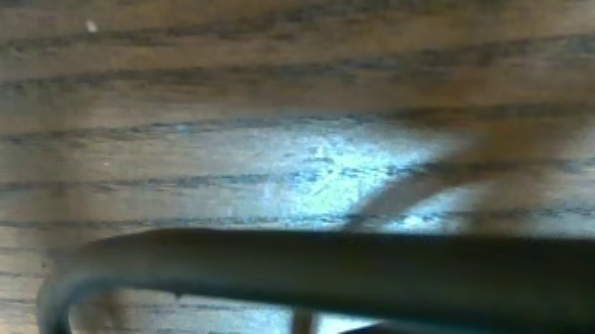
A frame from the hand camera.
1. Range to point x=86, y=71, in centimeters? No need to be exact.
7 cm
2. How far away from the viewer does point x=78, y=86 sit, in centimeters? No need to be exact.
7 cm
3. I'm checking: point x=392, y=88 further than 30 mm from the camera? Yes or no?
yes
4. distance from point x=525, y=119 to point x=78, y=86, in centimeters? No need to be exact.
5 cm
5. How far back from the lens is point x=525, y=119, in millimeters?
67 mm
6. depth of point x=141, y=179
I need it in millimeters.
78 mm
